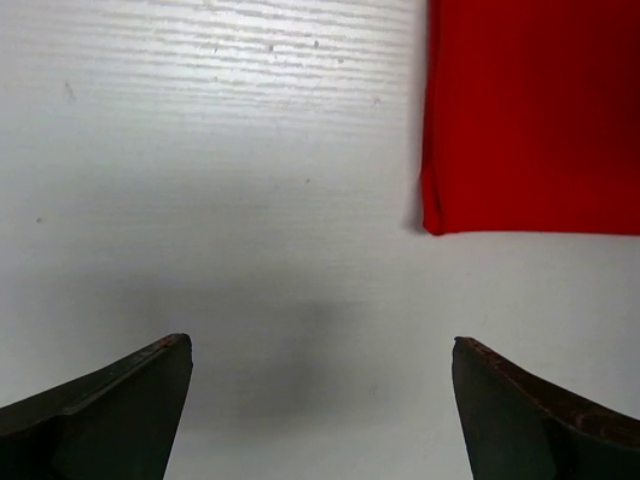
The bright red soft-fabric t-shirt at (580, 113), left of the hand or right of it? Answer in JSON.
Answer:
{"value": "right"}
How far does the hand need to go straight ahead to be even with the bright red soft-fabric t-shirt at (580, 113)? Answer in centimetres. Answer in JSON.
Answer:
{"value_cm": 12.3}
